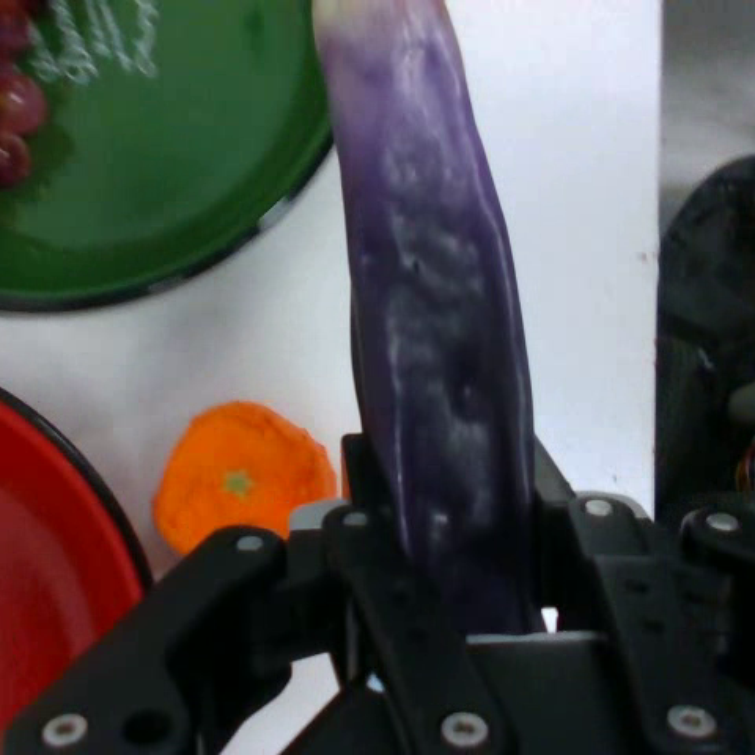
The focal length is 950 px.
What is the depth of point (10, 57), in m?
0.337
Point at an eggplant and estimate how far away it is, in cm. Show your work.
Location: (439, 362)
Edge pixels: (351, 324), (518, 305)
Apparent size = √((518 - 351)² + (324 - 305)²) = 168 px
Actual size ≈ 2.9 cm
Depth = focal length × actual size / apparent size = 950 × 2.9 / 168 = 16.4 cm
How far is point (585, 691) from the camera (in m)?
0.108
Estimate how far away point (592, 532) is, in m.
0.140
